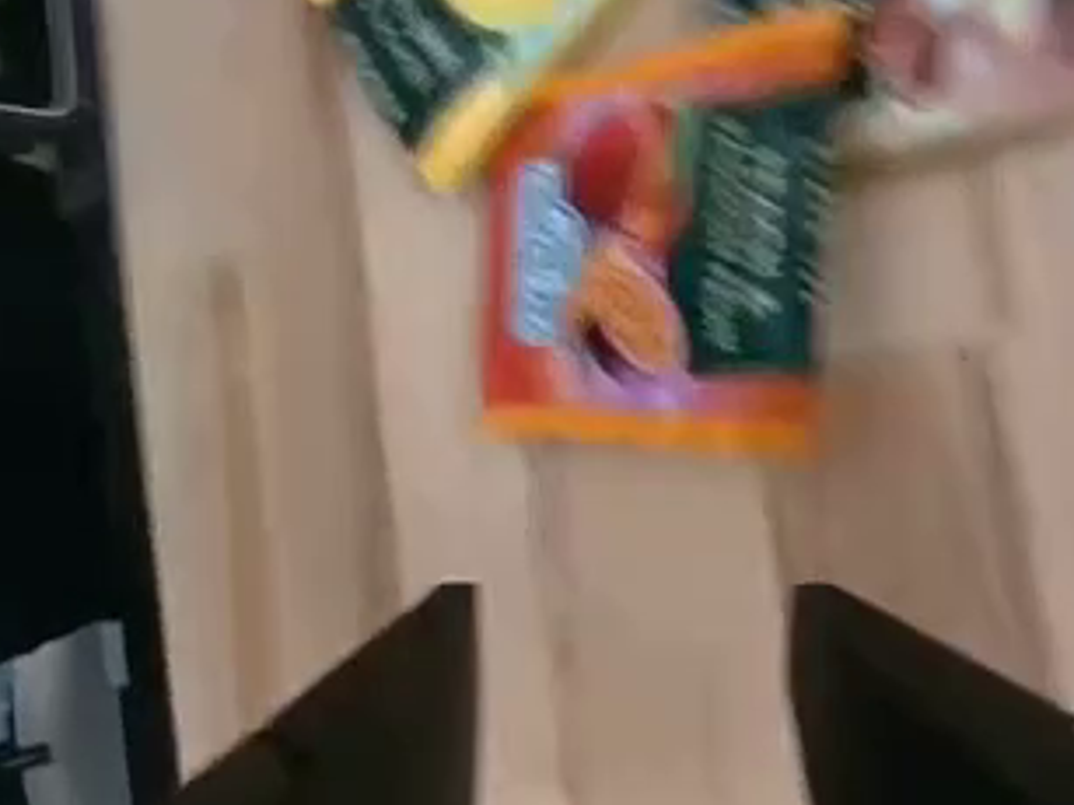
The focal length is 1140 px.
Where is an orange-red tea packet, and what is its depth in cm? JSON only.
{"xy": [669, 152], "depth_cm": 18.1}
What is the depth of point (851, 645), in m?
0.089
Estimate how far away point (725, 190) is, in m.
0.172
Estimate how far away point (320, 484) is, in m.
0.255
